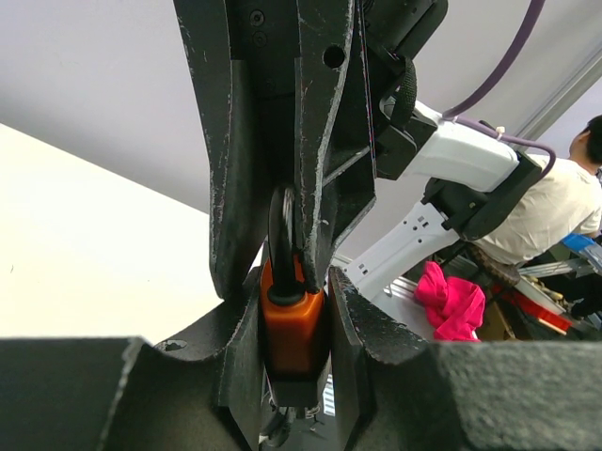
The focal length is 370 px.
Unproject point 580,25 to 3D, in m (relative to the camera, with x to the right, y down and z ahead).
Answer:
(0.457, -0.338, 0.602)

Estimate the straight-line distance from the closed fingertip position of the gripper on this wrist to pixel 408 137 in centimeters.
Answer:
17.0

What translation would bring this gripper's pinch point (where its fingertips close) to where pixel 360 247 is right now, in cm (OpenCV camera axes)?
(14.2, 2.3, 75.3)

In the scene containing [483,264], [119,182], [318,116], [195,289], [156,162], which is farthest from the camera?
[483,264]

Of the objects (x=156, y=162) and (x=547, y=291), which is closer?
(x=156, y=162)

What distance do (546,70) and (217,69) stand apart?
2.369 ft

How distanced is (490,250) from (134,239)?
1.782 m

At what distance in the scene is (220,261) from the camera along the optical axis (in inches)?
4.78

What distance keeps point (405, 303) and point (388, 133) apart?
2.375 ft

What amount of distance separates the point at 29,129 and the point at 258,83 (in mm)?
772

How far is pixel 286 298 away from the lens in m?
0.108

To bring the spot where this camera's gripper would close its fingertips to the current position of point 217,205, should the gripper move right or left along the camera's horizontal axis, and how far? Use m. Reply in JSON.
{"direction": "left", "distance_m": 0.027}

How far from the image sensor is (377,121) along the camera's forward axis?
25.0 centimetres

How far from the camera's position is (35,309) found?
1.504ft

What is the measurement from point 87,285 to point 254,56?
1.624ft

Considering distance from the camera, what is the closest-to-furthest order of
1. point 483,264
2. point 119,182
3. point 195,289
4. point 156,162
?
point 195,289 < point 119,182 < point 156,162 < point 483,264

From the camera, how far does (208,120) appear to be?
0.430 feet

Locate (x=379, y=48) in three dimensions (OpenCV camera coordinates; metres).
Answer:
(0.046, -0.110, 0.220)

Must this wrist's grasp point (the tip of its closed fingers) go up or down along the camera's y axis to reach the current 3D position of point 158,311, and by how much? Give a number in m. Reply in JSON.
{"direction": "down", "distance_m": 0.102}

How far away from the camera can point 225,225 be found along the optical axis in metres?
0.123

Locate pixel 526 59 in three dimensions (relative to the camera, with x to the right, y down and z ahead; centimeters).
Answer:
(38.7, -29.8, 63.3)

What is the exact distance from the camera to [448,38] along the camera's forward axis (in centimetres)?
61.4

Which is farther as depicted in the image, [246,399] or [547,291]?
[547,291]

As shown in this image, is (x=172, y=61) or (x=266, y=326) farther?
(x=172, y=61)

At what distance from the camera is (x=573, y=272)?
2.688 metres

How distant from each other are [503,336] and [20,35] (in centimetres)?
269.8

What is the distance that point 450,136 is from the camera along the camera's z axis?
0.323 metres
